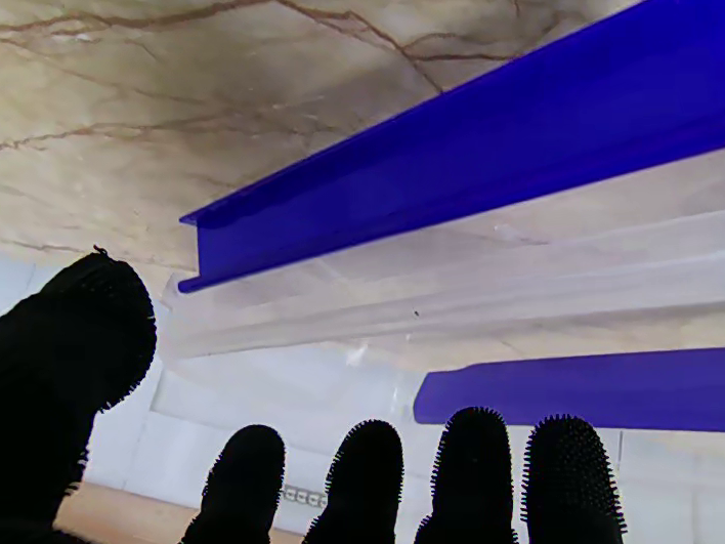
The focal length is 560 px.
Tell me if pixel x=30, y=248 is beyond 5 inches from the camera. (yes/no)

Yes.

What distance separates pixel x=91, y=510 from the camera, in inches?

11.6 inches.

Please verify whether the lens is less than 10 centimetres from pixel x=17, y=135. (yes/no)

No.

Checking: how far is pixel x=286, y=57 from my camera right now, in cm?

15.4 centimetres.

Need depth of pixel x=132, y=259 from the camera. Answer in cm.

29.0 centimetres.

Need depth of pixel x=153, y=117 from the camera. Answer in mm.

186 millimetres.

